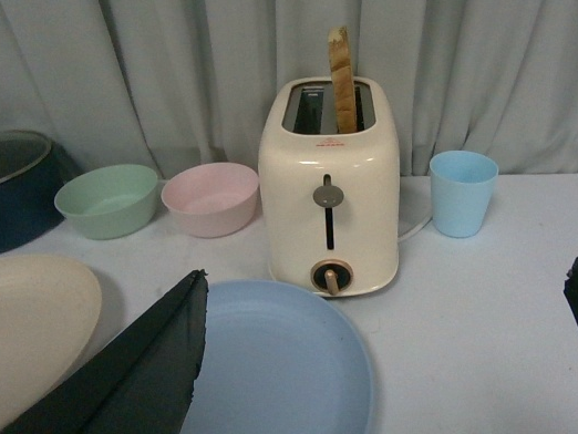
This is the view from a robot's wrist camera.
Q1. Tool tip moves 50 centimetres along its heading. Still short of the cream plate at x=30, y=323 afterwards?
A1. nope

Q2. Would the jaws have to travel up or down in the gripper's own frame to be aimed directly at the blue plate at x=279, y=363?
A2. down

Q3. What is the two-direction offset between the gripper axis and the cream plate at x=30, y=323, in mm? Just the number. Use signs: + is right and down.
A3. (-296, 261)

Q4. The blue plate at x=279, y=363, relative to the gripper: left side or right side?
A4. left

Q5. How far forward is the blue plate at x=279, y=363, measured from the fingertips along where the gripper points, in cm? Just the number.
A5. 17

